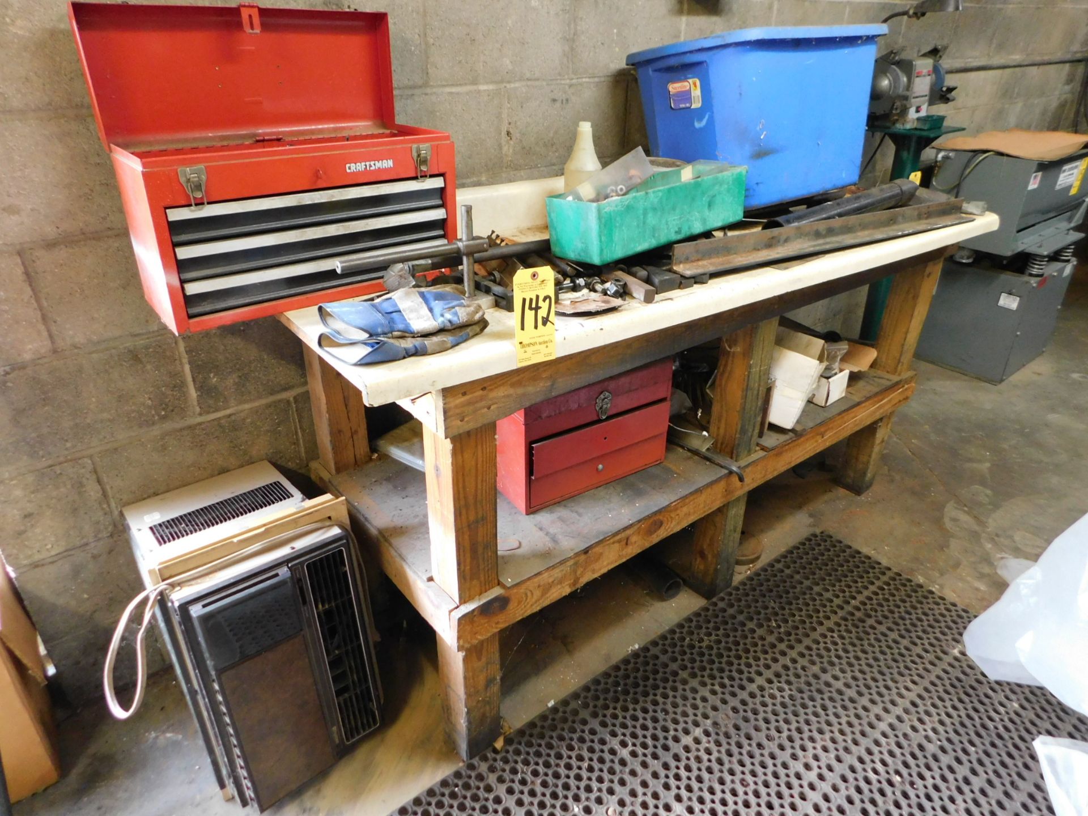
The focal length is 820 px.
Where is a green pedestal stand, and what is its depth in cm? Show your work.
Location: (900, 169)
Edges: (867, 339), (915, 127)
Size in pixels = sqrt((915 - 867)**2 + (339 - 127)**2) = 217 px
Physical size ~ 76.2 cm
Depth = focal length * physical size / size in pixels = 820 * 76.2 / 217 = 287.9 cm
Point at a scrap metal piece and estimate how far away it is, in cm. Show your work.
Location: (812, 238)
Edges: (672, 262), (966, 217)
Size in pixels = sqrt((966 - 672)**2 + (262 - 217)**2) = 297 px
Physical size ~ 64.7 cm
Depth = focal length * physical size / size in pixels = 820 * 64.7 / 297 = 178.6 cm
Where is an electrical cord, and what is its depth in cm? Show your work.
Location: (150, 605)
Edges: (102, 677), (331, 520)
Size in pixels = sqrt((331 - 102)**2 + (677 - 520)**2) = 278 px
Physical size ~ 49.9 cm
Depth = focal length * physical size / size in pixels = 820 * 49.9 / 278 = 147.2 cm
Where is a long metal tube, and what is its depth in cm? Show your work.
Location: (441, 256)
Edges: (336, 264), (549, 245)
Size in pixels = sqrt((549 - 336)**2 + (264 - 245)**2) = 214 px
Physical size ~ 37.4 cm
Depth = focal length * physical size / size in pixels = 820 * 37.4 / 214 = 143.3 cm
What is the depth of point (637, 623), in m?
2.073
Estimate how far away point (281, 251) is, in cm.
142.2
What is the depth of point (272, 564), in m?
1.498
